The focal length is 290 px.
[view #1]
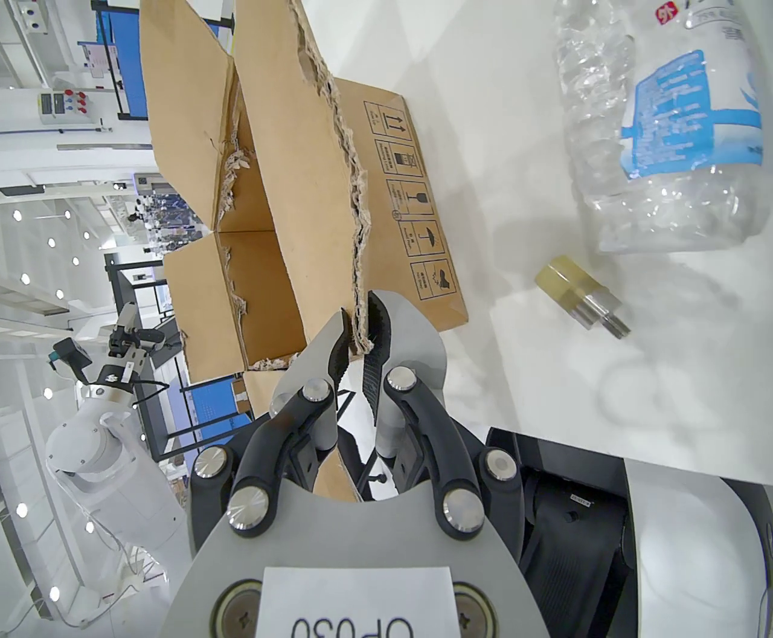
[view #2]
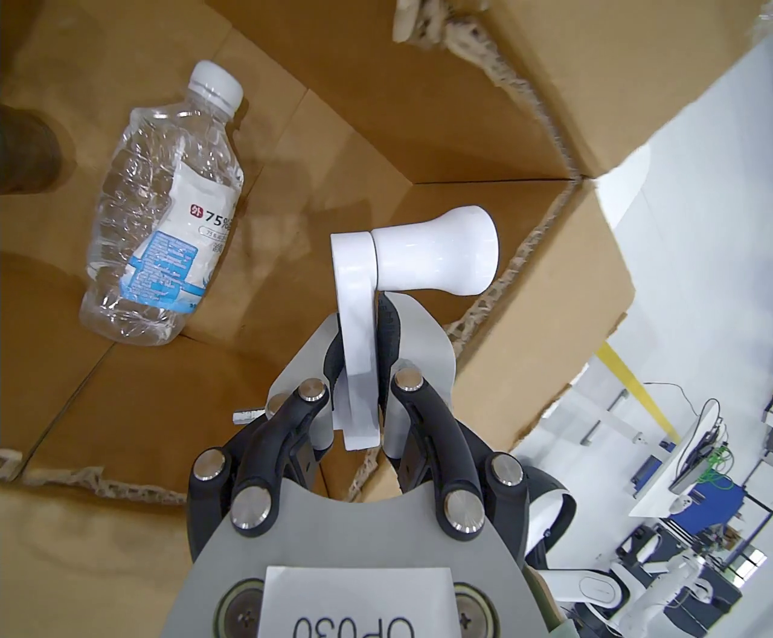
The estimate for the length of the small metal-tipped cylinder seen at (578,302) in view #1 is 6 cm.
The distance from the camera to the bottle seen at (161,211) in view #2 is 18 cm.
